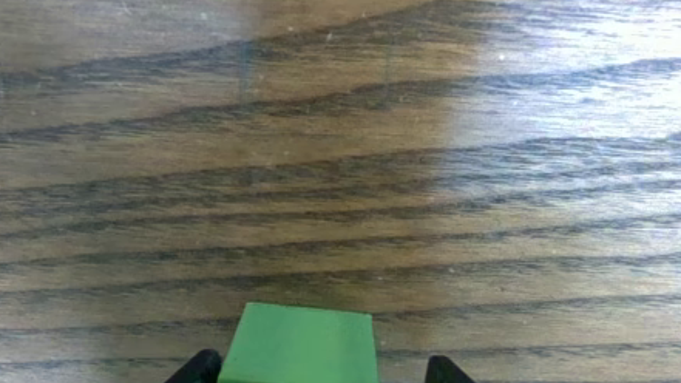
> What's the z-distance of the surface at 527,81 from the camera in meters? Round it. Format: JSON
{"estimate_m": 0.09}
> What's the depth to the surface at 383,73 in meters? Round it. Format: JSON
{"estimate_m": 0.09}
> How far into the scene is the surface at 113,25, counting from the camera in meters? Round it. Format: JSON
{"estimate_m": 0.09}
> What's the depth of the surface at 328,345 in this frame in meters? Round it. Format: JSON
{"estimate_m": 0.09}
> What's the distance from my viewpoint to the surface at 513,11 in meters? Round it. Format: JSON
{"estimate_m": 0.09}
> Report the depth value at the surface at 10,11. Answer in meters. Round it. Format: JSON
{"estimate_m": 0.09}
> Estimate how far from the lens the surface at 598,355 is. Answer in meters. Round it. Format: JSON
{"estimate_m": 0.10}
